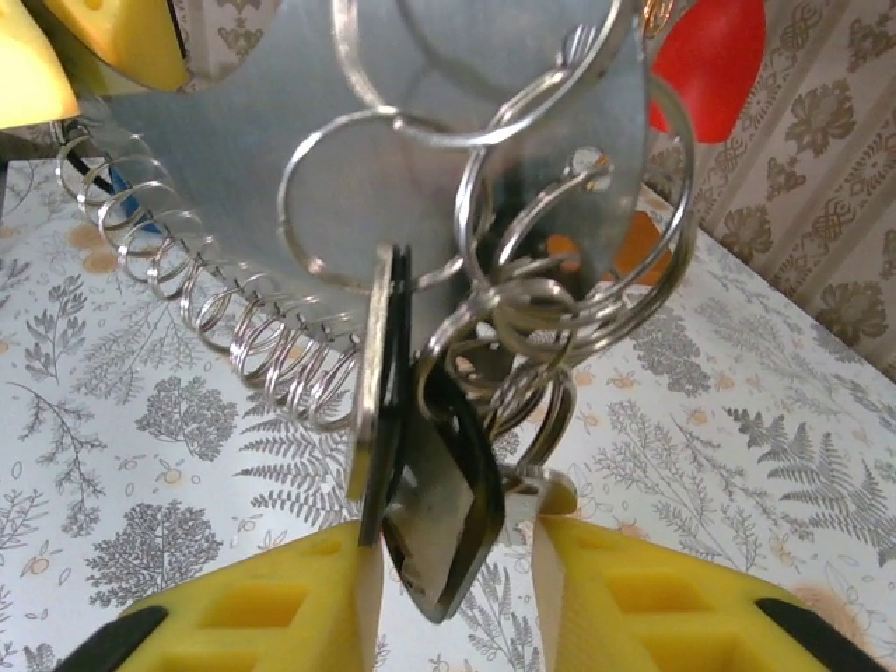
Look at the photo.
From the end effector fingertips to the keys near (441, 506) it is 0.02 meters.
